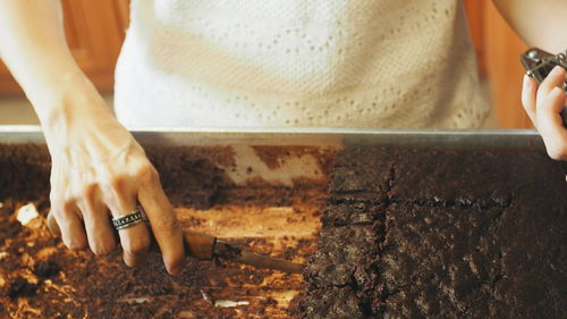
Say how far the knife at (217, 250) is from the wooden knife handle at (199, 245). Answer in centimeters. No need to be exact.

Approx. 2 cm

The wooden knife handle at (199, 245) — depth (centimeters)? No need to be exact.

Approx. 83 cm

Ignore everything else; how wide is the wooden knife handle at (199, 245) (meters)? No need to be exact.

Approx. 0.02 m

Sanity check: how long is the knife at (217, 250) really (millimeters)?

Approx. 217 mm

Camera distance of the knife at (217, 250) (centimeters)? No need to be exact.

Approx. 85 cm

